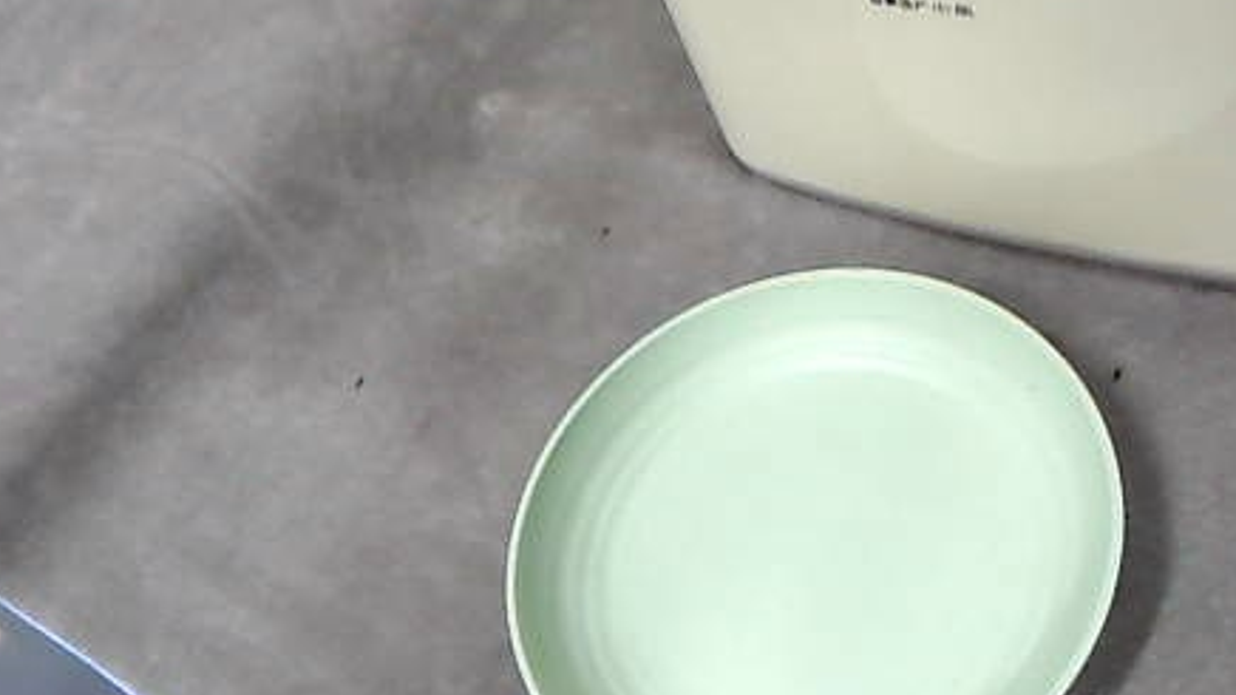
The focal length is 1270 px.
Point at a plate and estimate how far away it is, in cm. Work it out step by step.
Position in the image: (820, 551)
Opposite edges: (508, 554), (1121, 554)
Span in pixels = 1121 - 508 = 613 px
Physical span ≈ 19.7 cm
Distance = focal length · physical span / span in pixels = 1270 · 19.7 / 613 = 40.8 cm
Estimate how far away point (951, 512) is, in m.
0.416
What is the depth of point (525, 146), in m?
0.566
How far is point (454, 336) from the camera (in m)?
0.530
